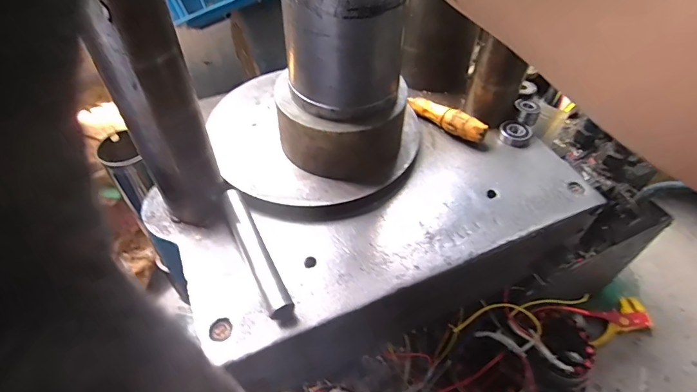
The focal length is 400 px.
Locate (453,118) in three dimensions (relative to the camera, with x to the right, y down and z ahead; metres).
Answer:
(0.134, -0.098, 0.510)

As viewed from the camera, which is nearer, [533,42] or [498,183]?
[533,42]

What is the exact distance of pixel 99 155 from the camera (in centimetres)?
54.4

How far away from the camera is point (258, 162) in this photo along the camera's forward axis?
1.548ft

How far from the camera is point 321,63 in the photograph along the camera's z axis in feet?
1.205

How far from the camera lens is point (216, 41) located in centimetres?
95.0

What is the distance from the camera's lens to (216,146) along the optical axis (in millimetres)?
488

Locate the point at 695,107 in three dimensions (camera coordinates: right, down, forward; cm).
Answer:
(12.2, -3.1, 14.1)

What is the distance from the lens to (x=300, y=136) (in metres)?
0.420

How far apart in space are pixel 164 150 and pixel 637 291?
38.75 inches

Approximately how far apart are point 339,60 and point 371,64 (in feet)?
0.132

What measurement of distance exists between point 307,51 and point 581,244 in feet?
1.796

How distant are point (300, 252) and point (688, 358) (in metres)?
0.869

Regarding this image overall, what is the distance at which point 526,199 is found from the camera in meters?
0.462

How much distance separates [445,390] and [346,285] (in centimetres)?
34.9

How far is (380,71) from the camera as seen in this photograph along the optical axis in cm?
39.9

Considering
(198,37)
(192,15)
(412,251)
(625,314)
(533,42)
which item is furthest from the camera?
(198,37)

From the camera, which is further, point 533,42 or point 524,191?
point 524,191

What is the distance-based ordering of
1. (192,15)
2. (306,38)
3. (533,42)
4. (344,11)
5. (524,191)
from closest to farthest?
(533,42) → (344,11) → (306,38) → (524,191) → (192,15)

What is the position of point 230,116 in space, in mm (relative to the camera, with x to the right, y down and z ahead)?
(-155, -104, 524)

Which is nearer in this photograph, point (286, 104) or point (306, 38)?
point (306, 38)

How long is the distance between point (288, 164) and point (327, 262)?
0.428ft

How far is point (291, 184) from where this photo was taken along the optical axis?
44.5 centimetres
